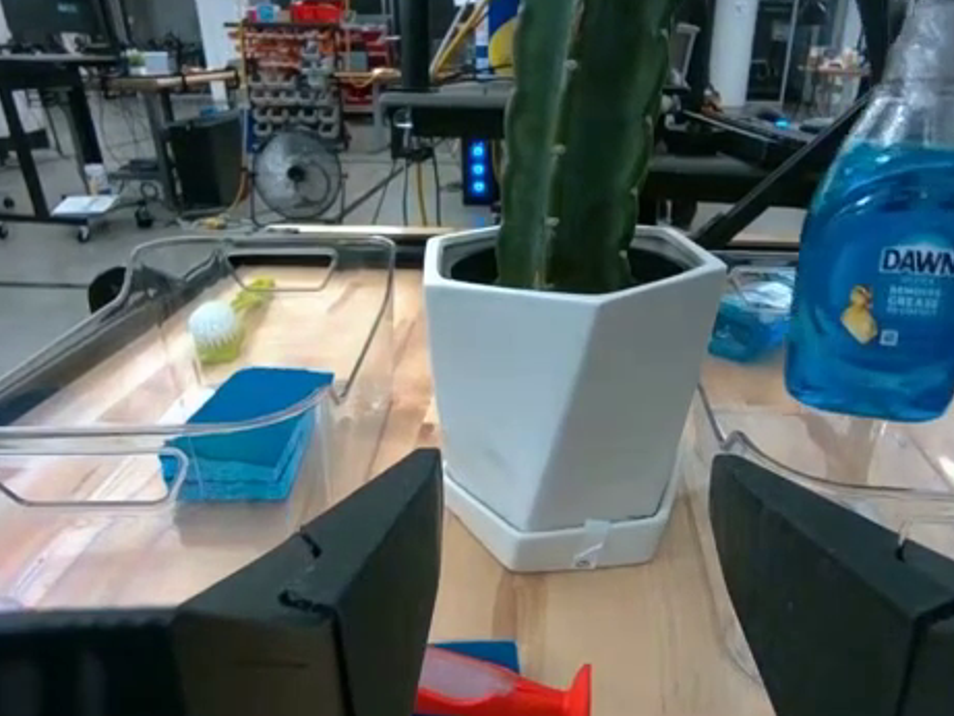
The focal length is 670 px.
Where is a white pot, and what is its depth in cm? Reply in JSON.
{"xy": [570, 390], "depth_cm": 27.7}
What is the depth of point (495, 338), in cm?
28.3
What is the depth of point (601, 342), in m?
0.27
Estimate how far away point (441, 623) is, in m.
0.30
